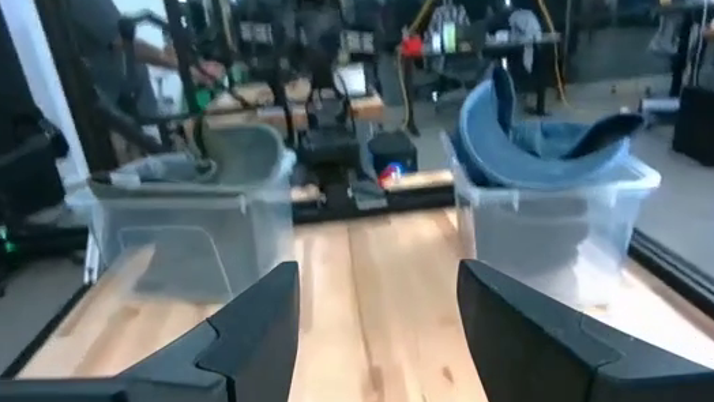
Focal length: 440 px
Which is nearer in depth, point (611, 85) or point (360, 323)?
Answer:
point (360, 323)
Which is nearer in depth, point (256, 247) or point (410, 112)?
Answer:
point (256, 247)
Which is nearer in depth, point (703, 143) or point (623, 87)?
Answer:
point (703, 143)
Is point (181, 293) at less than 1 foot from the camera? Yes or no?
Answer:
no
